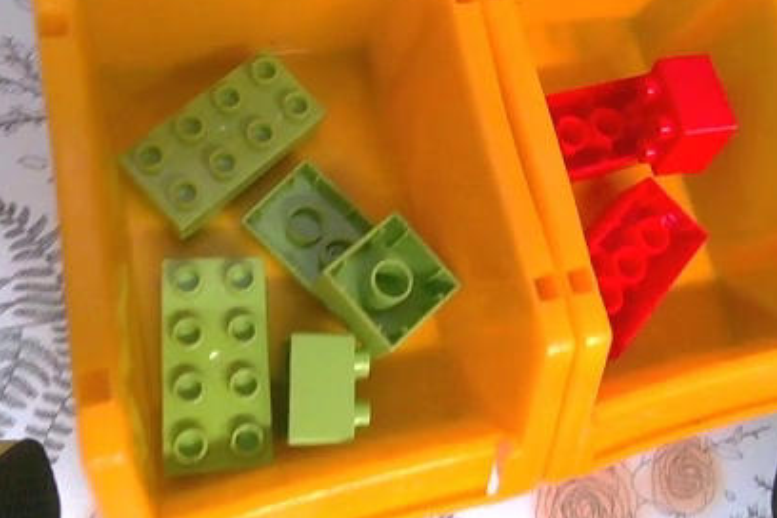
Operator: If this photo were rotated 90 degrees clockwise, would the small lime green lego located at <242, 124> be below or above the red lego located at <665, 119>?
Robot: above
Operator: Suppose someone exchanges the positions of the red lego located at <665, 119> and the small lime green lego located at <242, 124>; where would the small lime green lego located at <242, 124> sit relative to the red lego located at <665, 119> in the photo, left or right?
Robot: right
